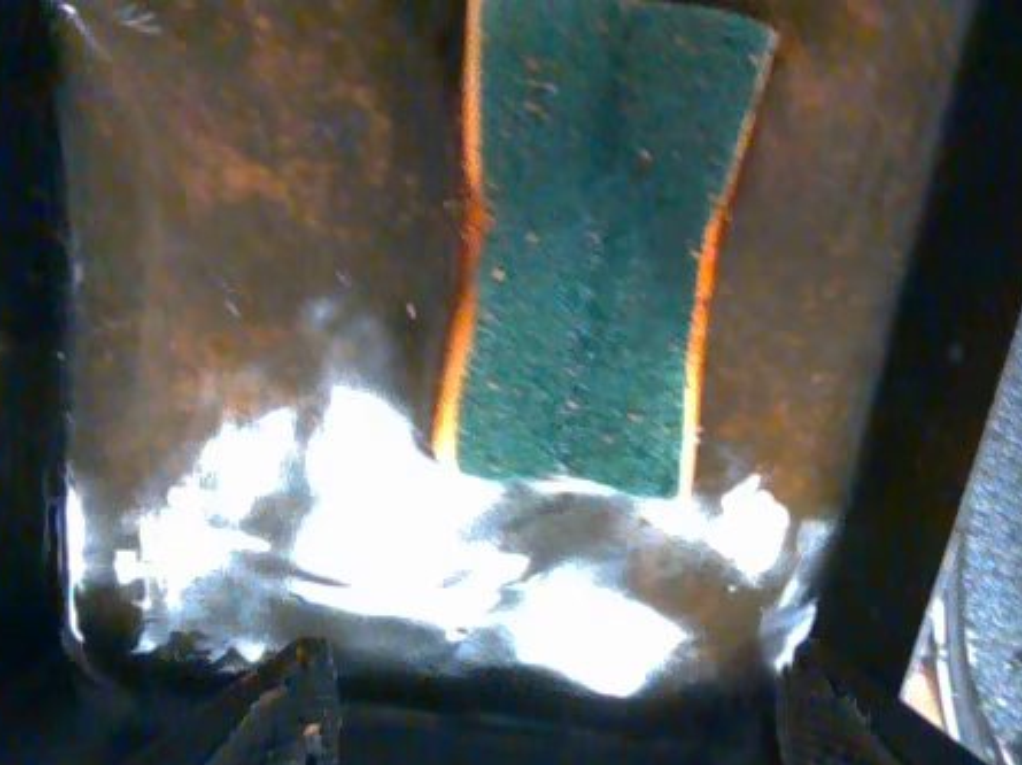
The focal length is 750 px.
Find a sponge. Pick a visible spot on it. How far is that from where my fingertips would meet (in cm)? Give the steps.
Where the fingertips would meet: at (552, 679), depth ≈ 9.5 cm
Sponge: at (612, 88), depth ≈ 12.3 cm
Ahead = object depth - fingertip depth = 12.3 - 9.5 = 2.8 cm
Right of the fingertips ≈ 1.0 cm
Down from the fingertips ≈ -8.8 cm
Straight-line distance = sqrt(ahead^2 + right^2 + down^2) = sqrt(2.8^2 + 1.0^2 + (-8.8)^2) = 9.3 cm
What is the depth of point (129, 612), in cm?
17.2
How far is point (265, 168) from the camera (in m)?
0.149
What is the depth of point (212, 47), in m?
0.142
